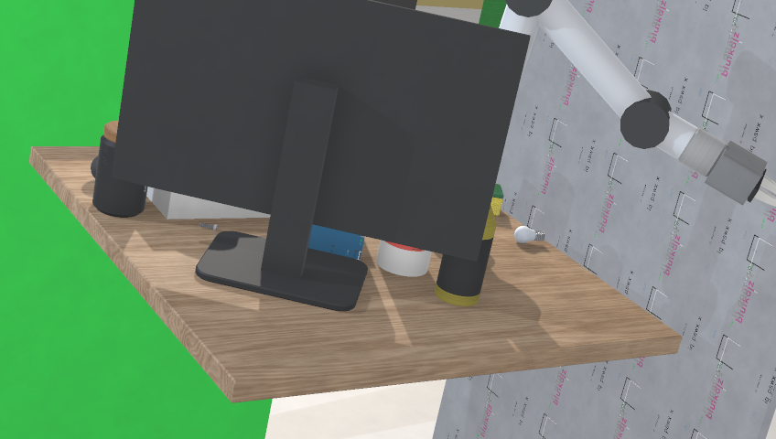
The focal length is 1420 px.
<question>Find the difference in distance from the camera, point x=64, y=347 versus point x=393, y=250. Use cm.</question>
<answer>76 cm</answer>
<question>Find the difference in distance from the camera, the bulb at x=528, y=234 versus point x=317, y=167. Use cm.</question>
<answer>36 cm</answer>
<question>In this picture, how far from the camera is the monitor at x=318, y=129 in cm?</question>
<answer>185 cm</answer>
